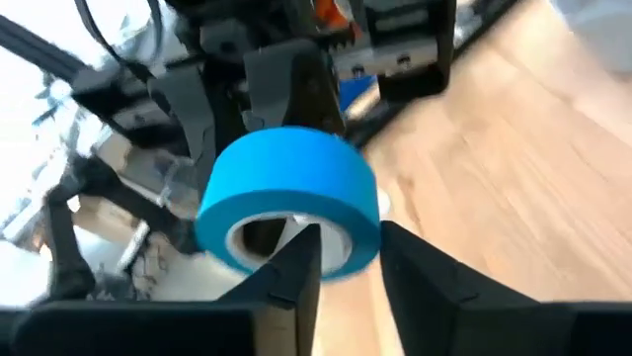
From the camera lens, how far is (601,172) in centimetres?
25.5

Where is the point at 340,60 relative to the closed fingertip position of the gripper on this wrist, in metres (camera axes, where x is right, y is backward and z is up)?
(0.000, -0.039, 0.074)

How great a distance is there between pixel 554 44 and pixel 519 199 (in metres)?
0.196

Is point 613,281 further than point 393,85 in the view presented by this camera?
Yes

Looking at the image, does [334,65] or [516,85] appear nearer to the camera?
[334,65]

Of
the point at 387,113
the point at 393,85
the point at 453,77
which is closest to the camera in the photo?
the point at 393,85

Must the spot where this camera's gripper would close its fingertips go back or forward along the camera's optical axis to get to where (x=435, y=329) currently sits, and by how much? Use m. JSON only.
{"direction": "back", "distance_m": 0.044}

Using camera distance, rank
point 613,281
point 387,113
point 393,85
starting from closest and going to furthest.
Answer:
point 393,85, point 613,281, point 387,113

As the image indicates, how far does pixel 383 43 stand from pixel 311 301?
117 mm

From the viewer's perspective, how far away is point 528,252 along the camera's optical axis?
0.269 m

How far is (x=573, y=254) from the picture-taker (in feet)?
0.796

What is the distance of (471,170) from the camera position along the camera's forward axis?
1.192 ft

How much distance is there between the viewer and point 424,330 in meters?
0.071

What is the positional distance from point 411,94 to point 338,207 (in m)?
0.101

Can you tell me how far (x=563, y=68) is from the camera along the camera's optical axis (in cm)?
33.1

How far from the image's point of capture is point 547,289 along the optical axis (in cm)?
24.5

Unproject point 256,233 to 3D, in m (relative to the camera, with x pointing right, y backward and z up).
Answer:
(-0.022, -0.117, -0.020)

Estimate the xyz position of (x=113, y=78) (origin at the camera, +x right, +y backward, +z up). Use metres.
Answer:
(-0.102, -0.158, 0.051)

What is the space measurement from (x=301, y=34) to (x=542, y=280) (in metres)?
0.257

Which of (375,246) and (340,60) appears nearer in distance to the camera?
(375,246)

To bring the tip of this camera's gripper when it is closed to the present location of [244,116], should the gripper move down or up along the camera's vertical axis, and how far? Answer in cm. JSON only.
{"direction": "up", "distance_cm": 5.1}

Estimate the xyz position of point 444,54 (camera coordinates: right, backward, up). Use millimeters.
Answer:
(59, -146, 57)

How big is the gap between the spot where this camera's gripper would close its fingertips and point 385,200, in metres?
0.339

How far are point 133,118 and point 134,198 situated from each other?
0.554 m

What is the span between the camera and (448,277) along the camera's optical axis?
6.7cm

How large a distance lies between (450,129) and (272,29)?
344mm

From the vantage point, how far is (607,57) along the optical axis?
10.46 inches
